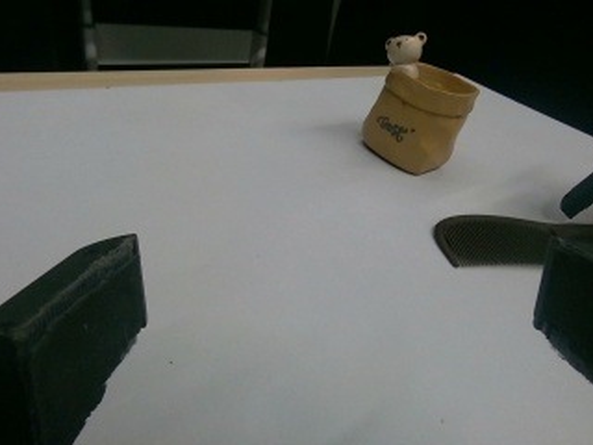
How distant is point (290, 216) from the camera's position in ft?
0.905

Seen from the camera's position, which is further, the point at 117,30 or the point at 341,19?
the point at 341,19

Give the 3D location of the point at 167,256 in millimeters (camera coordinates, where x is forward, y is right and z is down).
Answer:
(224, -71, 19)

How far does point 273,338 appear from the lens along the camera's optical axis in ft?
0.643

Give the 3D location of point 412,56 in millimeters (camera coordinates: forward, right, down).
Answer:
(329, 96, -137)

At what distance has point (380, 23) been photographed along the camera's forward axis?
161.5cm

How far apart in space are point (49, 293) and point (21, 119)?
0.306 m

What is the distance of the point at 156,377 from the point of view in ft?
0.556

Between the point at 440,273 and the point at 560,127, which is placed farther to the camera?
the point at 560,127

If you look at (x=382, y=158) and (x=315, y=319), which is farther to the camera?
(x=382, y=158)

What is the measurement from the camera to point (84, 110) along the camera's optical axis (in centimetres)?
33.4

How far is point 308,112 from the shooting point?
1.397 ft

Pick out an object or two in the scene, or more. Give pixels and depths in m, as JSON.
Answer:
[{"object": "pot", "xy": [419, 119], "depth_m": 0.330}, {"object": "comb", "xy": [503, 241], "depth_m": 0.301}]

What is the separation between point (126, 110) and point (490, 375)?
1.098 ft

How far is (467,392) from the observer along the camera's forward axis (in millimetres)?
194

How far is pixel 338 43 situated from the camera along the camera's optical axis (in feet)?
6.061

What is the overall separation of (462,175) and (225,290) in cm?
27.1

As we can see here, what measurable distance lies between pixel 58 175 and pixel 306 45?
2.023 metres
